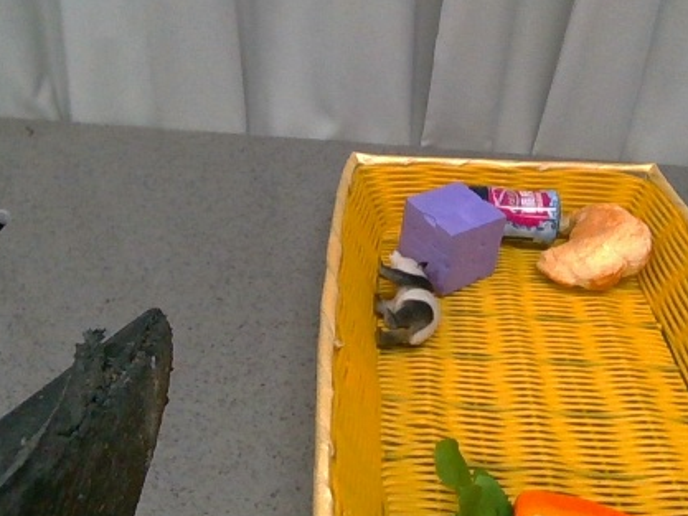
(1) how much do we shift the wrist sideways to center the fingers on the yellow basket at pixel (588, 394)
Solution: 13.3 centimeters to the right
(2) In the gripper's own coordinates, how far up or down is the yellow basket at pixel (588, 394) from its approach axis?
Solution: 26.5 centimeters down
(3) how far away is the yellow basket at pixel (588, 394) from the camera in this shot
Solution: 45.0 centimeters
